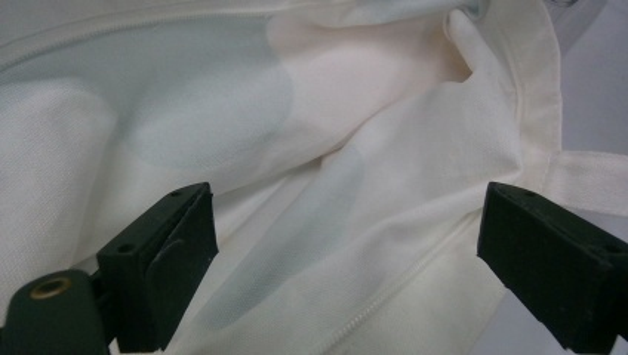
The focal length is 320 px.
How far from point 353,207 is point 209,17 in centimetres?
11.7

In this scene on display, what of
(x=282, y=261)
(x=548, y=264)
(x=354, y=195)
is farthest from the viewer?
(x=354, y=195)

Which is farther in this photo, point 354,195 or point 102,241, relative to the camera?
point 354,195

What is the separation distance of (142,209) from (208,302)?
5.7cm

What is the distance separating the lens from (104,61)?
0.15 meters

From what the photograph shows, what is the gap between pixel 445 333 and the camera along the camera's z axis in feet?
0.36

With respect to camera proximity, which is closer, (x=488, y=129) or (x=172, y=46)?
(x=488, y=129)

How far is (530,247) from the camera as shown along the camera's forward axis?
2.96 inches

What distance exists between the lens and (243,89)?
0.18 meters

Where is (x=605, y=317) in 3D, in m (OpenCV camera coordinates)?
(0.056, 0.027, 0.061)

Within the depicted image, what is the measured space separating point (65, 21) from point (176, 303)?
0.12m

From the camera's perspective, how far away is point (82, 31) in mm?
134

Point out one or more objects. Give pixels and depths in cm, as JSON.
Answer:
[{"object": "strap", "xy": [593, 181], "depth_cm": 12.3}]

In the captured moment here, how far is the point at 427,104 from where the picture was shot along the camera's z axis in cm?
17.7

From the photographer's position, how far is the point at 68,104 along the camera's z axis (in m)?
0.13

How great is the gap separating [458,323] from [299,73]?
15.0cm

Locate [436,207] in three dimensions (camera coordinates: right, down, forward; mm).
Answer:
(52, 13, 136)

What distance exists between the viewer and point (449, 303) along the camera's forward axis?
11.6cm
